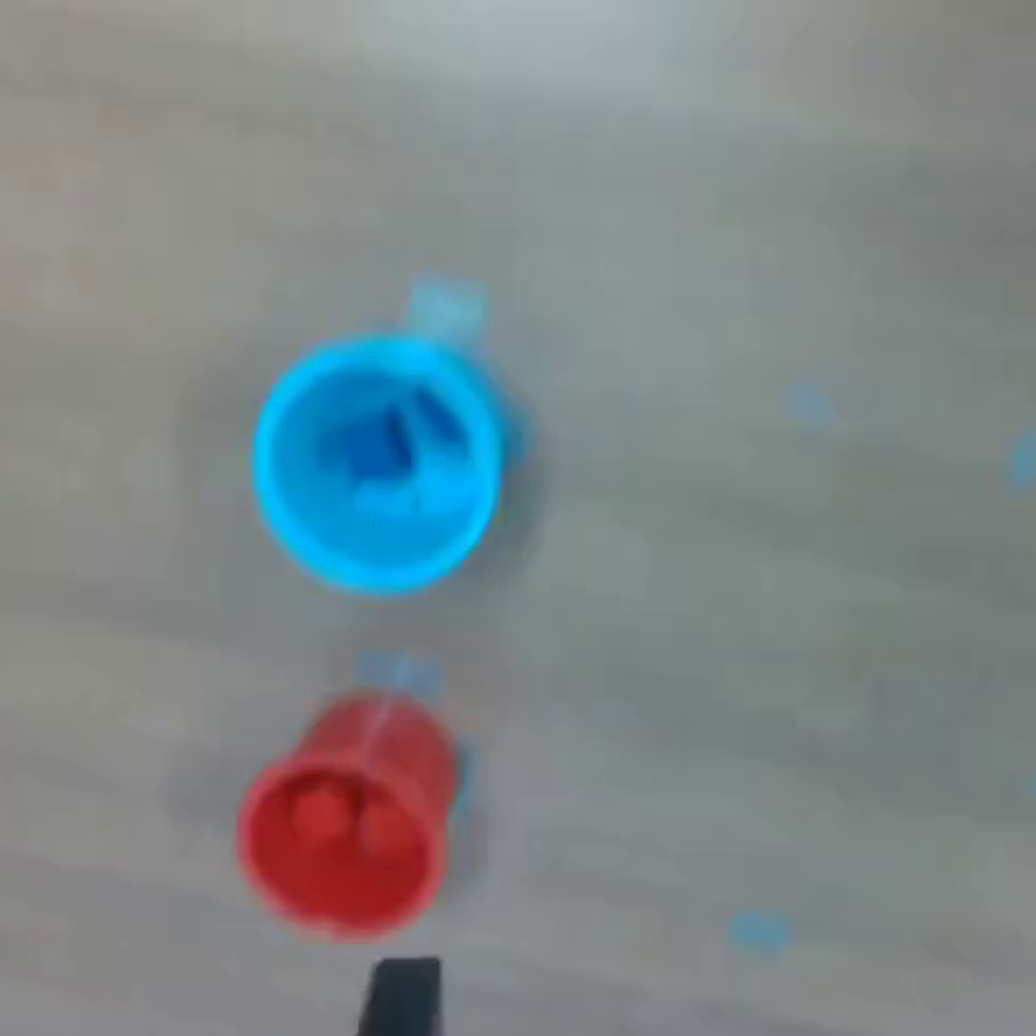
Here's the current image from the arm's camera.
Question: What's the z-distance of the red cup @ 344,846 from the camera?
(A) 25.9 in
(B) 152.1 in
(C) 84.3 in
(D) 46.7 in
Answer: A

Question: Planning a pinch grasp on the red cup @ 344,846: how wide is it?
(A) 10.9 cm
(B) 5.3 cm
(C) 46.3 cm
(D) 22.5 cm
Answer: A

